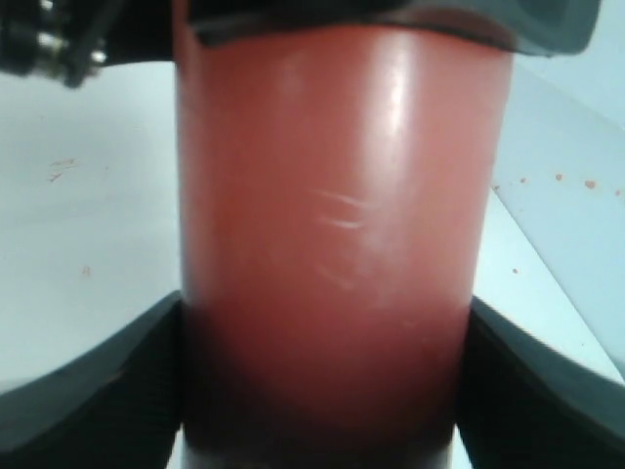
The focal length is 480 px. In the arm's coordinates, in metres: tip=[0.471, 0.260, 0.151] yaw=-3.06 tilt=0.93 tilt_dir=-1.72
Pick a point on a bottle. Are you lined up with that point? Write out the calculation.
Bottle: pixel (332, 245)
Going straight down, the gripper lands at: (318, 349)
Offset right in the image: about -0.015 m, ignoring height (the point only appears right of the landing spot because of the viewpoint)
Offset up in the image: about 0.002 m
Image right, in the arm's axes = (cos(yaw), sin(yaw)) = (cos(-3.06), sin(-3.06)) = (-0.997, -0.082)
Image up, in the arm's axes = (-sin(yaw), cos(yaw)) = (0.082, -0.997)
Move = offset right * image right + offset up * image up = -0.015 * (-0.997, -0.082) + 0.002 * (0.082, -0.997) = (0.015, -0.001) m
New position = tip + move = (0.471, 0.260) + (0.015, -0.001) = (0.486, 0.259) m
Distance to move = sqrt(0.015^2 + (-0.001)^2) = 0.015 m
Lined up (within 0.02 m)? 0.015 < 0.02, so yes
